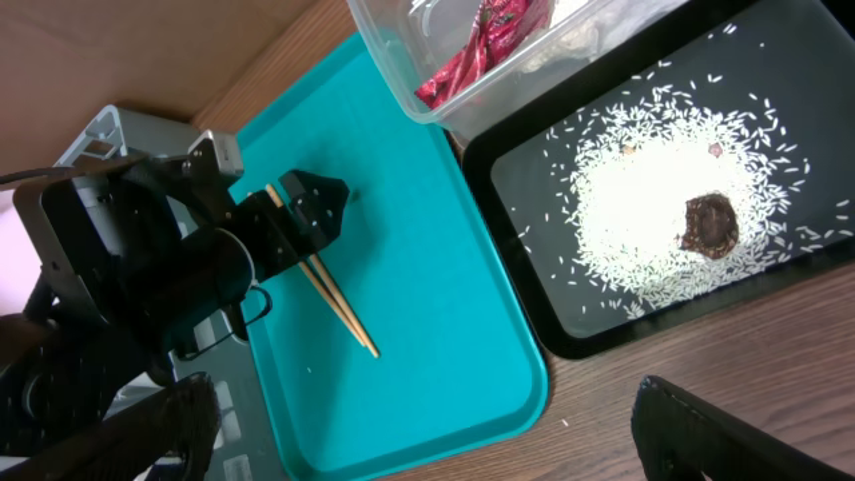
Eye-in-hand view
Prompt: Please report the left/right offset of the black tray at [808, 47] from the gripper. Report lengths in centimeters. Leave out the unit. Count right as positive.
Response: 25.0

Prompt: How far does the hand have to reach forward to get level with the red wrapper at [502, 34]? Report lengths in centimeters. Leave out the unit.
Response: 28.4

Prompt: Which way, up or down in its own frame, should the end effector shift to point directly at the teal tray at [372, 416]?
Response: down

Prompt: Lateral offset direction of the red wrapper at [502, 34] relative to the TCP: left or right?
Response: right

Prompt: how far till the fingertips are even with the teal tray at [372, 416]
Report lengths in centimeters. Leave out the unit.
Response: 23.8

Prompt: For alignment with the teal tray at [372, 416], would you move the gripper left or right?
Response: left

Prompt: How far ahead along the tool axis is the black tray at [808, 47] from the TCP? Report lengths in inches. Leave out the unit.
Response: 9.3

